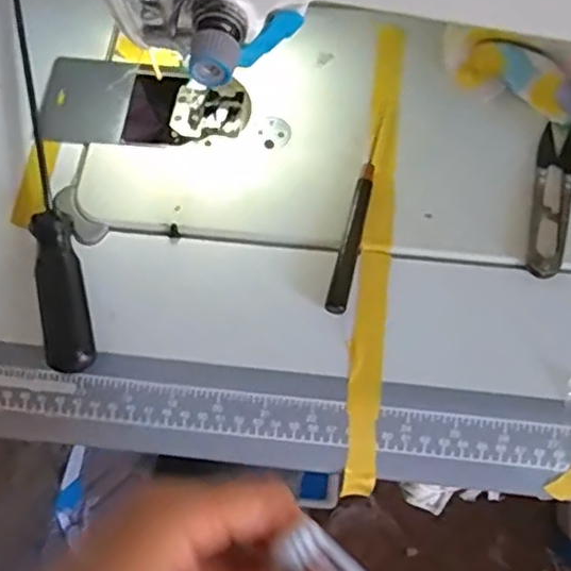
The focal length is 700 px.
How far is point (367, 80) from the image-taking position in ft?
1.463

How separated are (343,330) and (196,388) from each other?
0.284 ft

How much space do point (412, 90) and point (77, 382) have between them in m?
0.268

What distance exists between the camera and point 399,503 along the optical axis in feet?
3.450

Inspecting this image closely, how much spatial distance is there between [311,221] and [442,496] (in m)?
0.308

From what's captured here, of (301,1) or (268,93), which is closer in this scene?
(301,1)

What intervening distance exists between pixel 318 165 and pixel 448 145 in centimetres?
8.1

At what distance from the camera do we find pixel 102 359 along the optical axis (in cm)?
38.3

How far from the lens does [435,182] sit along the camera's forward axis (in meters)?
0.420

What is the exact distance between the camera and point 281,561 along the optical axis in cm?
26.3

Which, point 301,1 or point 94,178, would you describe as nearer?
point 301,1

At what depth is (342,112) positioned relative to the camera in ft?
1.441

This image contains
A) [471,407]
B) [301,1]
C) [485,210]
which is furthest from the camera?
[485,210]

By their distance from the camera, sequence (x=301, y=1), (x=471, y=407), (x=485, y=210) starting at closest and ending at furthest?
(x=301, y=1) → (x=471, y=407) → (x=485, y=210)

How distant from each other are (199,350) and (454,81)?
0.234m

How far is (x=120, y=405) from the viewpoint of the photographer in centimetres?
38.3

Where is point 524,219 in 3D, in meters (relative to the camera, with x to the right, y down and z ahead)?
(0.138, -0.038, 0.404)

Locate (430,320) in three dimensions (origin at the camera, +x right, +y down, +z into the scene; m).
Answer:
(0.086, 0.021, 0.417)

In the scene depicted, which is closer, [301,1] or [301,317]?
[301,1]

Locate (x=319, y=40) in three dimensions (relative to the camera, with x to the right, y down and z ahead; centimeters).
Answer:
(2.2, -16.0, 45.8)

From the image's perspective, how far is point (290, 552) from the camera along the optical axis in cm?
26.3

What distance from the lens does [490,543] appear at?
3.430 feet

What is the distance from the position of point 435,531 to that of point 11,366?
829mm
